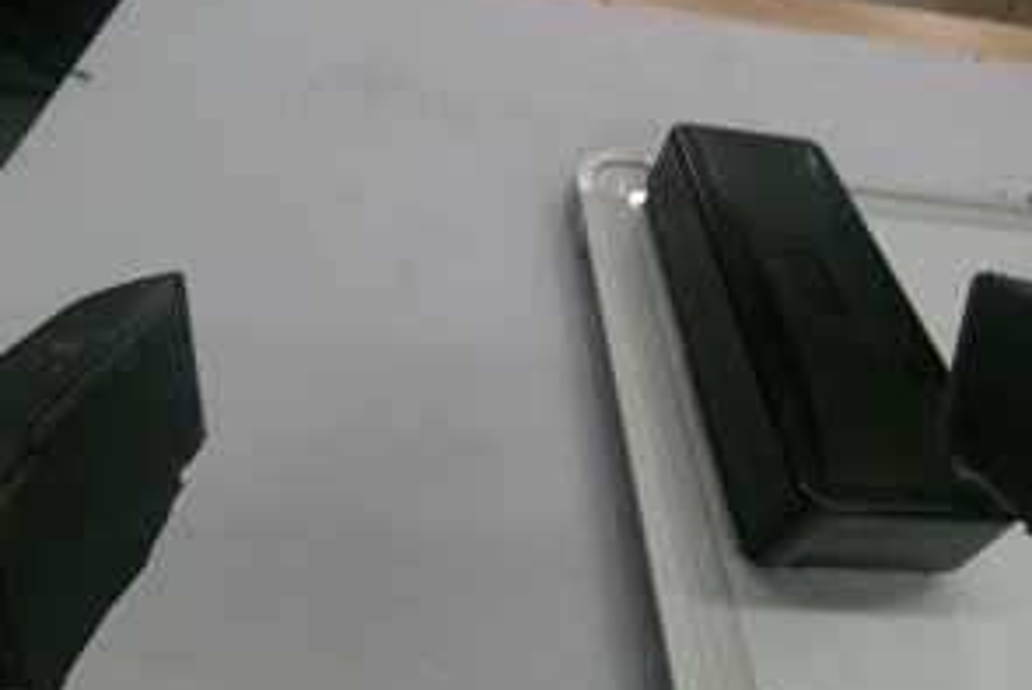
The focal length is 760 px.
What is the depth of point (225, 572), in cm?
14.9
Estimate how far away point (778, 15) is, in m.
0.42
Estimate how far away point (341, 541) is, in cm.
15.8
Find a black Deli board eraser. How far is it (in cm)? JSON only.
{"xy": [816, 366], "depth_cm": 16.3}
